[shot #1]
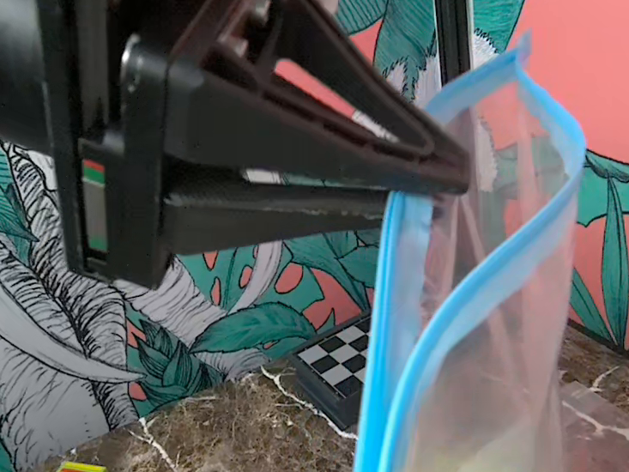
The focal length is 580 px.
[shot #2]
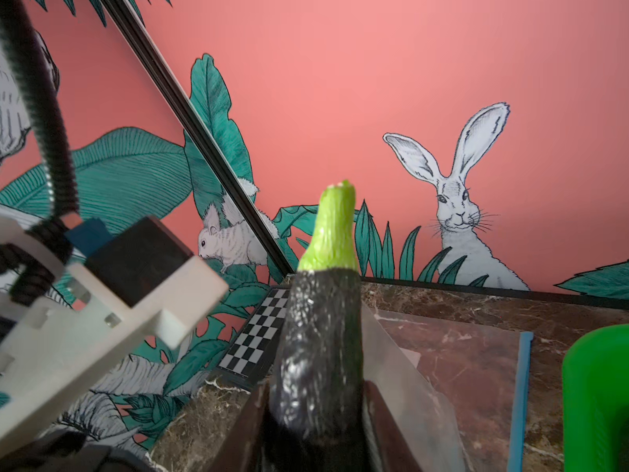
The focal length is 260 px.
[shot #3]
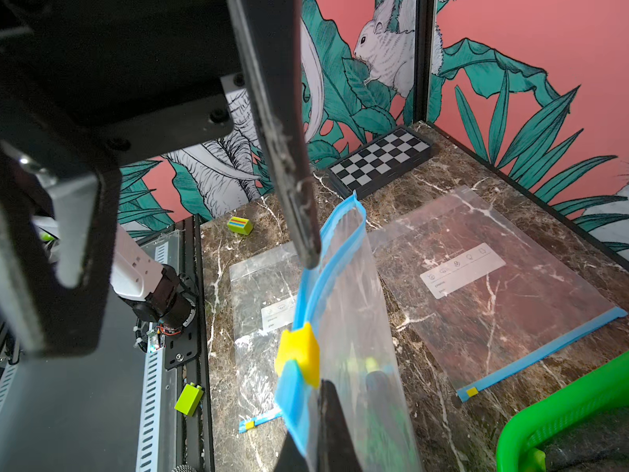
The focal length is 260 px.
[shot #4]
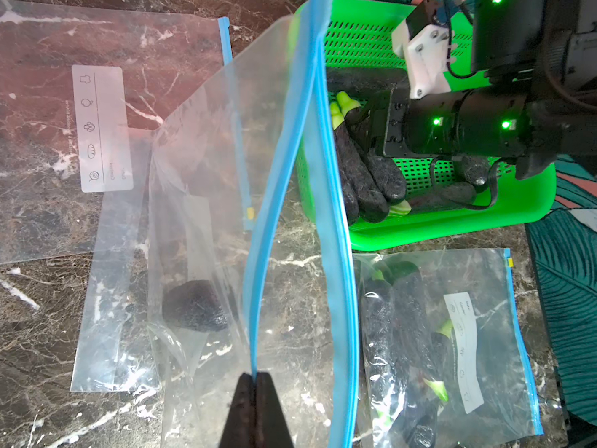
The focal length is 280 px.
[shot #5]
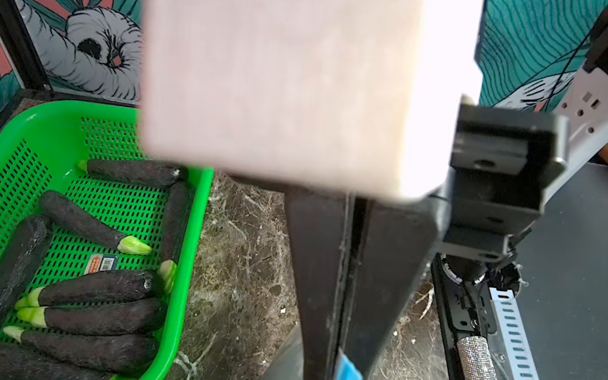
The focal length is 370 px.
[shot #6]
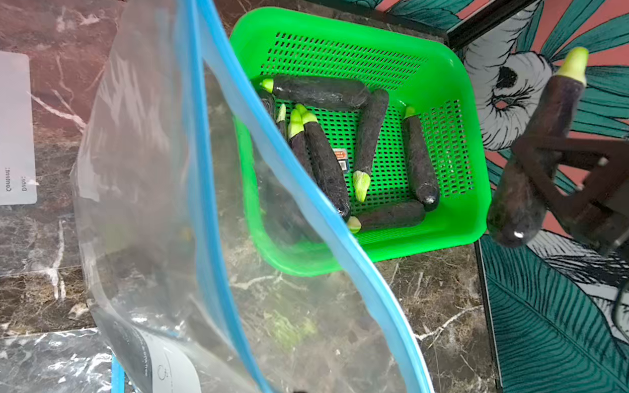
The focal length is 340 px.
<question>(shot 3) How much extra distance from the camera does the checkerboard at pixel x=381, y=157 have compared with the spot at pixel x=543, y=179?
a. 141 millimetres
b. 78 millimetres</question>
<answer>a. 141 millimetres</answer>
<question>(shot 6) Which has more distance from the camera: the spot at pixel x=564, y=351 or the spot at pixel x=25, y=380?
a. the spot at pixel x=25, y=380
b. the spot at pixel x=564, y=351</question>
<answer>b. the spot at pixel x=564, y=351</answer>
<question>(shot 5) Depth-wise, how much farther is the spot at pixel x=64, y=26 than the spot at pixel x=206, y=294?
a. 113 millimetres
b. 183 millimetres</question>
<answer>b. 183 millimetres</answer>
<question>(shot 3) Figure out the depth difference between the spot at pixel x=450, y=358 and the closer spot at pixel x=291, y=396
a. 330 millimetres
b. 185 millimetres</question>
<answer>a. 330 millimetres</answer>
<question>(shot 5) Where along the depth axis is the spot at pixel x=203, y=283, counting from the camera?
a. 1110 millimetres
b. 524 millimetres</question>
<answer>b. 524 millimetres</answer>
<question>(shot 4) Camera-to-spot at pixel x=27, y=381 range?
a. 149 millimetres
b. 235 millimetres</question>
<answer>b. 235 millimetres</answer>
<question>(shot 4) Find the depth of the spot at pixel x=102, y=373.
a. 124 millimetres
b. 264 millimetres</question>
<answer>b. 264 millimetres</answer>
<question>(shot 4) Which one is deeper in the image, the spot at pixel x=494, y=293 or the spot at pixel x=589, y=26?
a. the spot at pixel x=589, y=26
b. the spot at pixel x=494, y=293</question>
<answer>b. the spot at pixel x=494, y=293</answer>
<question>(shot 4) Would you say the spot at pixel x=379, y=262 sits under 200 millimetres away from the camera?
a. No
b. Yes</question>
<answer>a. No</answer>
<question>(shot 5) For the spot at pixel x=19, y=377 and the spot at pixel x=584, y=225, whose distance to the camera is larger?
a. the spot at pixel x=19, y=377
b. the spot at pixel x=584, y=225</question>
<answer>b. the spot at pixel x=584, y=225</answer>
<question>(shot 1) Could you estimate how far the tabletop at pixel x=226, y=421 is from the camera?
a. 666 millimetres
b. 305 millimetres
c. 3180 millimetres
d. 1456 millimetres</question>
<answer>a. 666 millimetres</answer>
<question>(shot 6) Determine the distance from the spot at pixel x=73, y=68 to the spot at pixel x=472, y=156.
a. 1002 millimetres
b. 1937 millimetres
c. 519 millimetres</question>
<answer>c. 519 millimetres</answer>
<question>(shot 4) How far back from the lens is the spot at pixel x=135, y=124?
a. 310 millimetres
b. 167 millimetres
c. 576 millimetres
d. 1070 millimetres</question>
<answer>a. 310 millimetres</answer>
